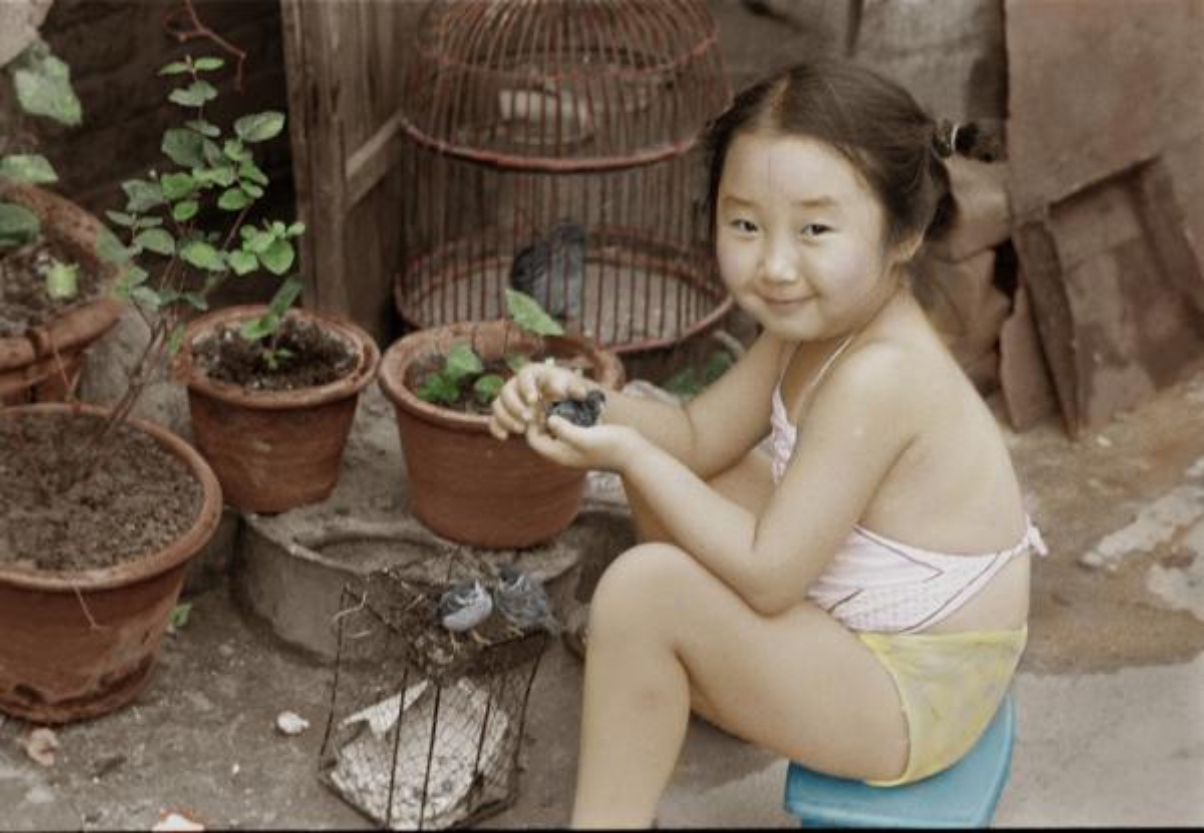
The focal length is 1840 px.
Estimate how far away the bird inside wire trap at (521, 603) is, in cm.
322.1
